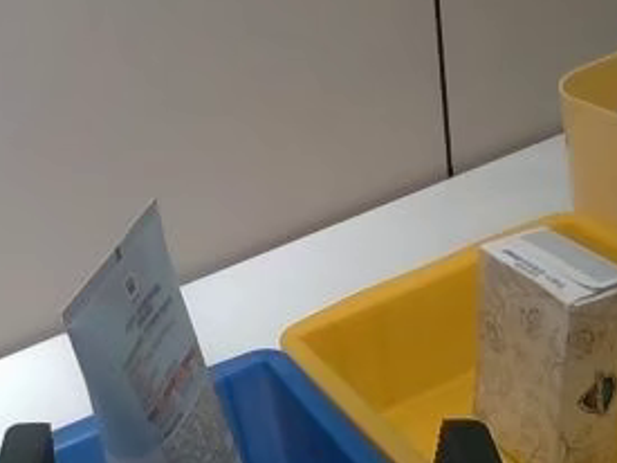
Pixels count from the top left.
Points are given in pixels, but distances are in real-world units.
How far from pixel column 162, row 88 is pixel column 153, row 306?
Roughly 0.281 m in a straight line.
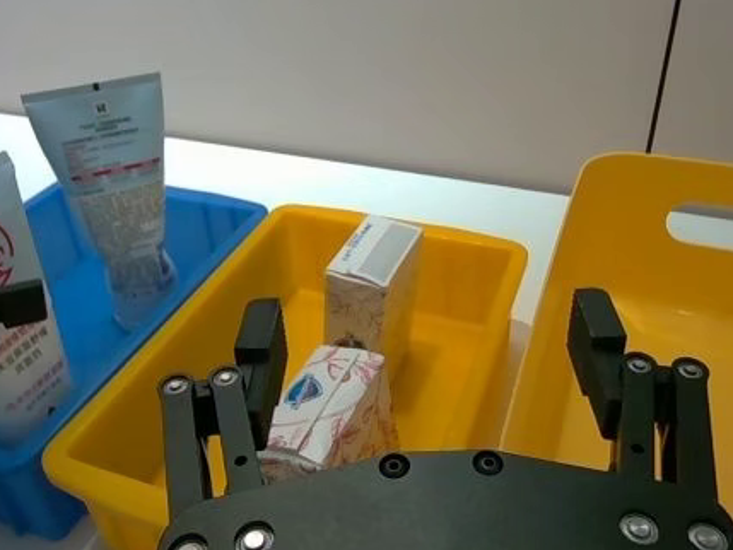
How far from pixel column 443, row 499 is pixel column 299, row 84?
Roughly 0.547 m in a straight line.
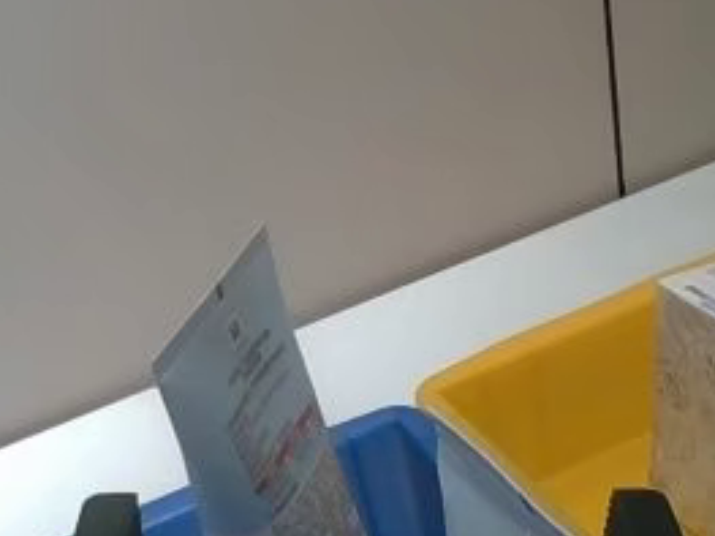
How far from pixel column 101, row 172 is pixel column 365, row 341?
Roughly 0.160 m in a straight line.
